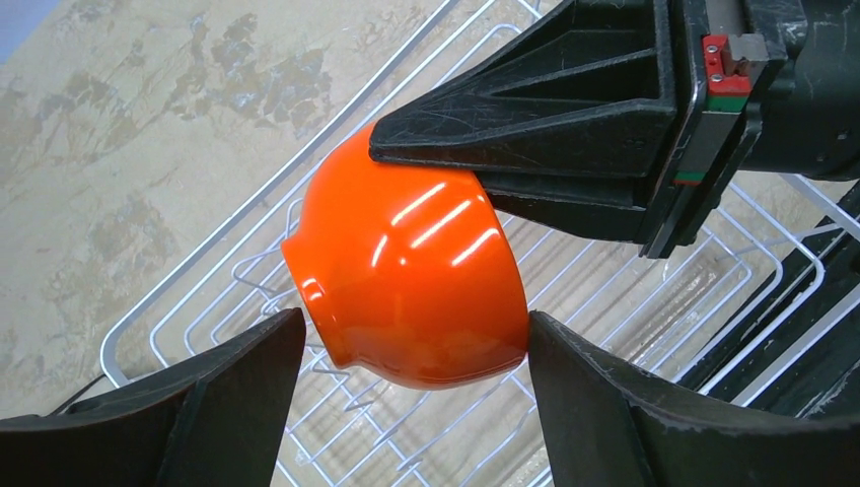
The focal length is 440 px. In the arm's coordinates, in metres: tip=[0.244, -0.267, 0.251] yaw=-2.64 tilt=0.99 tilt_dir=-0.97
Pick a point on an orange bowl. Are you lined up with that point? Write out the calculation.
Orange bowl: pixel (399, 254)
Going straight down, the gripper lands at: (414, 317)
Error right in the picture ~ 0.001 m
Error up in the picture ~ 0.019 m
Picture right, in the arm's axes = (cos(yaw), sin(yaw)) = (cos(-2.64), sin(-2.64)) = (-0.877, -0.481)
Picture up, in the arm's axes = (-sin(yaw), cos(yaw)) = (0.481, -0.877)
Move = error right * picture right + error up * picture up = 0.001 * (-0.877, -0.481) + 0.019 * (0.481, -0.877) = (0.008, -0.017) m
Goal = tip + move = (0.244, -0.267) + (0.008, -0.017) = (0.252, -0.284) m
Length of the move = sqrt(0.008**2 + (-0.017)**2) = 0.019 m
Lined up (within 0.02 m)? 0.019 < 0.02, so yes
